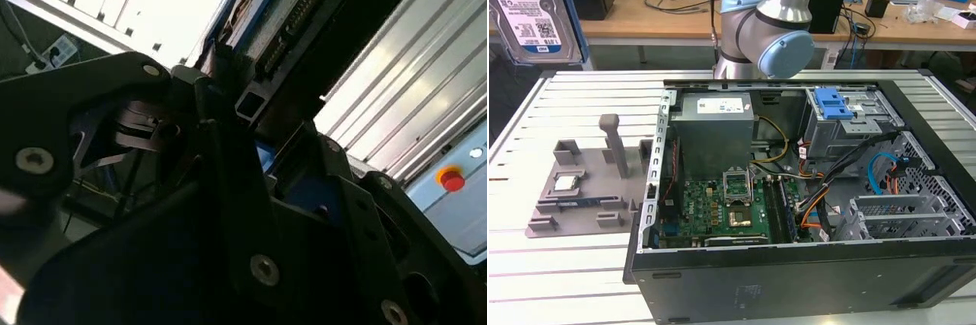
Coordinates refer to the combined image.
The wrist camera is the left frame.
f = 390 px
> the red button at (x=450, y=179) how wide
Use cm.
about 3.5 centimeters
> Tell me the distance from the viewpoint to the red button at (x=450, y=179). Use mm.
about 533 millimeters
